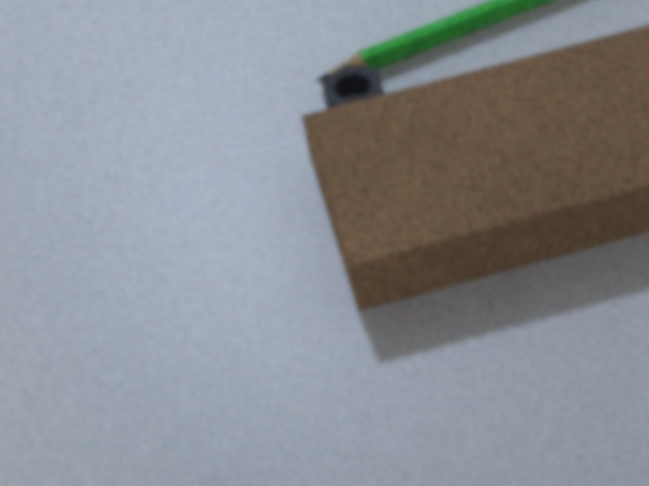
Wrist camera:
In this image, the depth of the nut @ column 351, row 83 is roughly 44 cm.
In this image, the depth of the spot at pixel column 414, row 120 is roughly 40 cm.
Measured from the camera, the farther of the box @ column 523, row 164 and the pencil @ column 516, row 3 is the pencil.
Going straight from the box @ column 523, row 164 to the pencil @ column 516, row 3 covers 9 cm.
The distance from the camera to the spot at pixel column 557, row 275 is 39 cm.
